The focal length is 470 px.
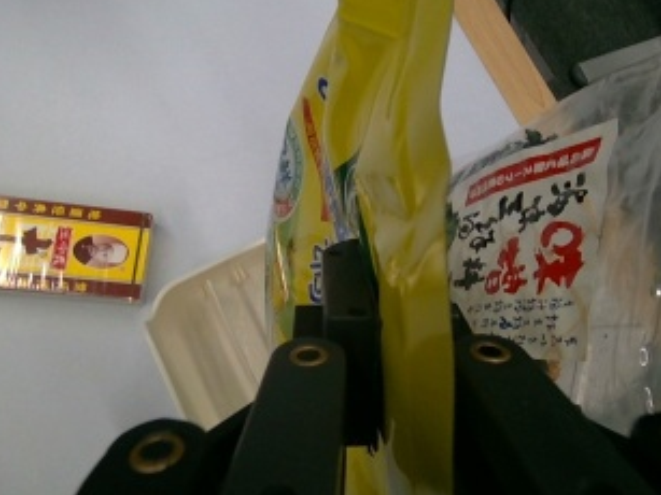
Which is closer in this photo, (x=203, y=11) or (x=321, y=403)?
(x=321, y=403)

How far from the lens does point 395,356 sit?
0.072m

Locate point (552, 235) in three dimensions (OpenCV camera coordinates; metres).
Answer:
(0.091, -0.005, 0.191)

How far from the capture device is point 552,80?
1.342 metres

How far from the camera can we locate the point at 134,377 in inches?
12.02

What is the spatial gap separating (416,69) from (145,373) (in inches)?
11.60

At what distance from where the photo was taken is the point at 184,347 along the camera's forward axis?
31.0cm

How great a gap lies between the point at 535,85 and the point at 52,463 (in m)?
0.507

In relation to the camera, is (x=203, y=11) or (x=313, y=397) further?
(x=203, y=11)

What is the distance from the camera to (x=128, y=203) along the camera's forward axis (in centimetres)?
33.0

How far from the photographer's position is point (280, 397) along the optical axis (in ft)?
0.205

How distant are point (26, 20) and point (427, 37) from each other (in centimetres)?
38.9

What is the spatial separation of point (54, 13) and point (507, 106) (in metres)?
0.385

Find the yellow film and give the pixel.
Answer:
[401, 203]

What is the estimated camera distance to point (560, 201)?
0.194 metres

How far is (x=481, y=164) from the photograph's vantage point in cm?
25.8

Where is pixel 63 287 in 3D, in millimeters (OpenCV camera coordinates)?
(-164, 25, 286)
